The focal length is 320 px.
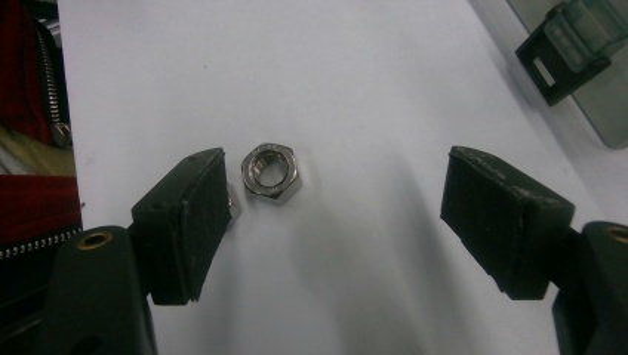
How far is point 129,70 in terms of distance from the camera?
6.08 inches

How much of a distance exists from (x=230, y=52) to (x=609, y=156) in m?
0.16

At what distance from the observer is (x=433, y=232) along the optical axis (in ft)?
0.39

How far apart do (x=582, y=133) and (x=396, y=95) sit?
0.07 m

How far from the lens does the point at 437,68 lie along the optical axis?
0.14 metres

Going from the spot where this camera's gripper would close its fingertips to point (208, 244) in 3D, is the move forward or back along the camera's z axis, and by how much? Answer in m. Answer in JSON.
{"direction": "back", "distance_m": 0.029}

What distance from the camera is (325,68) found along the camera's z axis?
144mm

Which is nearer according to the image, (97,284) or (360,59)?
(97,284)

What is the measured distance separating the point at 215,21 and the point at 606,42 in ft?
0.51

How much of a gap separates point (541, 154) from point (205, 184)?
12.3 centimetres

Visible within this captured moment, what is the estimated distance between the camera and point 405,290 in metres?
0.11

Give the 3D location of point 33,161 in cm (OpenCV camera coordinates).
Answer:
(-17.9, -1.0, 20.4)

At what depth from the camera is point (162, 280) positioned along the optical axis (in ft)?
0.23

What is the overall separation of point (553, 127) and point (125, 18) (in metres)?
0.20

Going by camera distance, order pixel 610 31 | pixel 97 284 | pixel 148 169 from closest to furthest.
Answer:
1. pixel 97 284
2. pixel 610 31
3. pixel 148 169

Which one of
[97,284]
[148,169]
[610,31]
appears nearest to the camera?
[97,284]

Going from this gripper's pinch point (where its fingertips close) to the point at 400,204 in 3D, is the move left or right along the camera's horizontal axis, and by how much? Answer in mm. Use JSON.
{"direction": "right", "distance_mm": 24}

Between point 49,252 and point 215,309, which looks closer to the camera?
point 215,309

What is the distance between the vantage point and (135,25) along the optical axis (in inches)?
6.39

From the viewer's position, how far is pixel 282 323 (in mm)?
114

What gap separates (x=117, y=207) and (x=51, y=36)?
141 millimetres

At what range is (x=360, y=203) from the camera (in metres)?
0.12

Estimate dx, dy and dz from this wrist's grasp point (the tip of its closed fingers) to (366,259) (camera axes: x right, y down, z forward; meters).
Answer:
(0.011, 0.024, 0.005)

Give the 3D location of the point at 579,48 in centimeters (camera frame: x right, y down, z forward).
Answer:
(8.8, -4.3, 10.6)

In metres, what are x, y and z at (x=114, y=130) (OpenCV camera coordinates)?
(-0.090, -0.021, 0.145)

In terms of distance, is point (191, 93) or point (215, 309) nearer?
point (215, 309)

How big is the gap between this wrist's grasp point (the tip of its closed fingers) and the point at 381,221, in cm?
2.1
